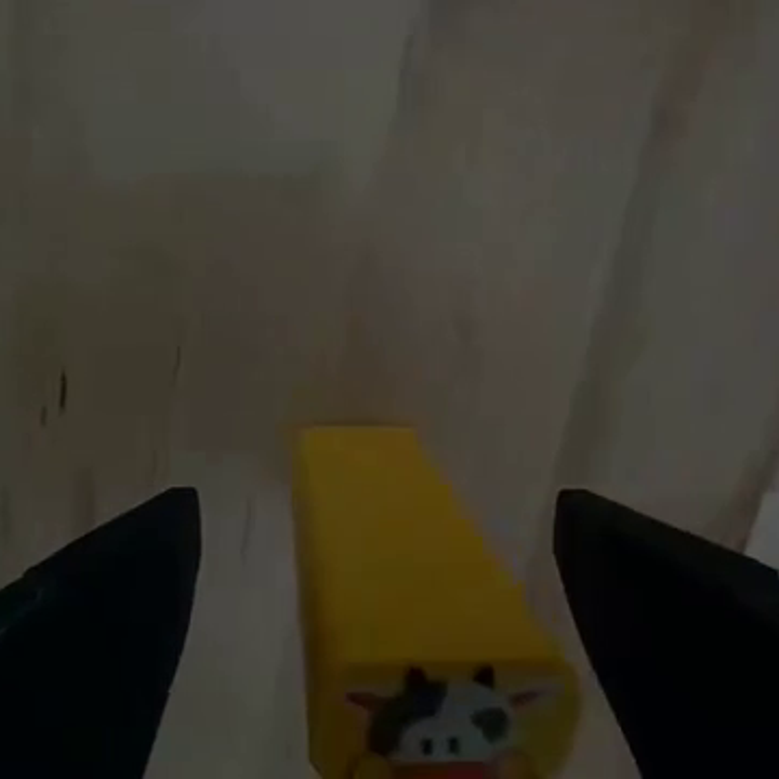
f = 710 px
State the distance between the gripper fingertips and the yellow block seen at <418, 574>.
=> 3.0 cm
